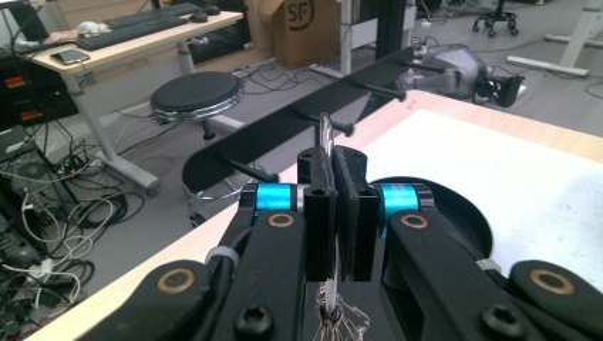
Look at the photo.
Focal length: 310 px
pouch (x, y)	No pouch visible
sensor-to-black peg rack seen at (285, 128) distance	20 cm
